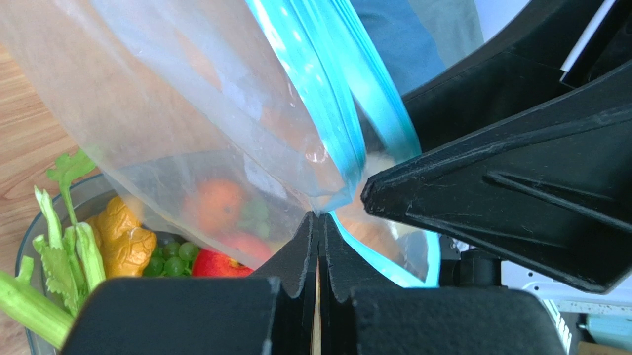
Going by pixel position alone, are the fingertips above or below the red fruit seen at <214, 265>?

above

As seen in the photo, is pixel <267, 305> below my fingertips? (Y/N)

Y

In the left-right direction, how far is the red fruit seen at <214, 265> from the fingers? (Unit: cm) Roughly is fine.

left by 9

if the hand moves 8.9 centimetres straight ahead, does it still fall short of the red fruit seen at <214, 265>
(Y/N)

N

